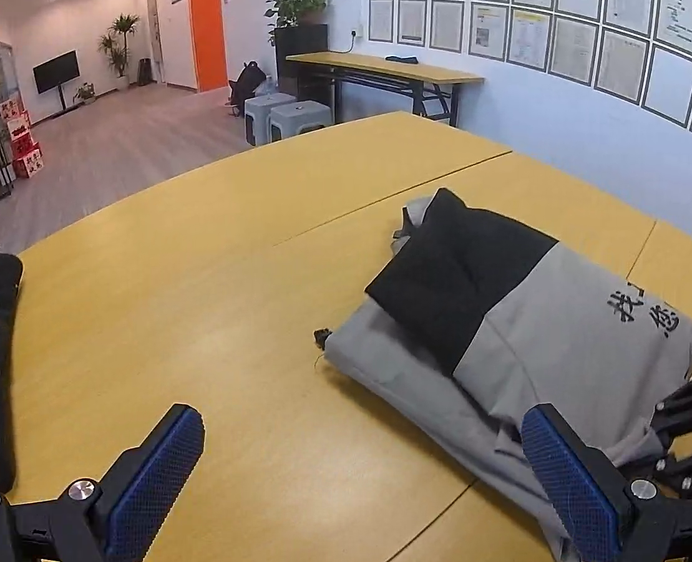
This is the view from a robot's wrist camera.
* **real distance the yellow table at (x=208, y=285) to point (x=166, y=376):** 16 centimetres
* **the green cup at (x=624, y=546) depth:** green cup not found
